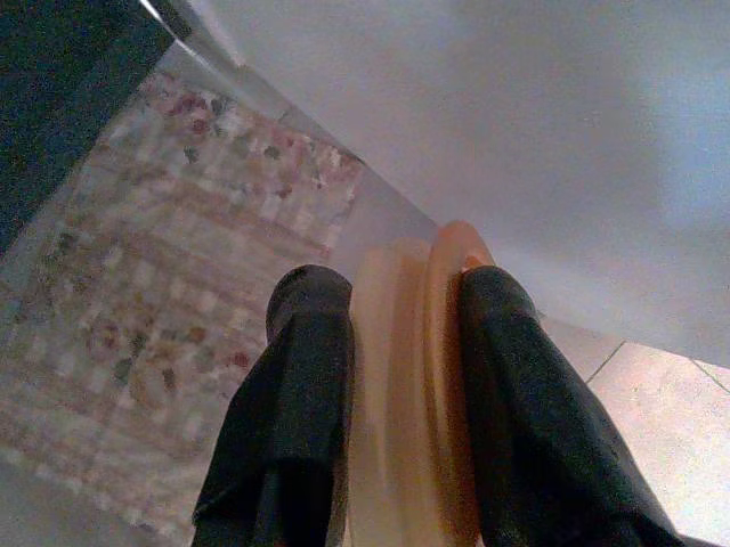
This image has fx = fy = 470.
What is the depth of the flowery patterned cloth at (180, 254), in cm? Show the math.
Real span ≈ 63.6 cm
Edge pixels: (68, 486), (250, 112)
Span in the image = √((250 - 68)² + (486 - 112)²) = 416 px
Distance from the camera = focal length · real span / span in the image = 470 · 63.6 / 416 = 71.9 cm
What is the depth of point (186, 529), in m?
0.702
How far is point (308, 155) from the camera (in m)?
0.687
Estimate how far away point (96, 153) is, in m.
0.703
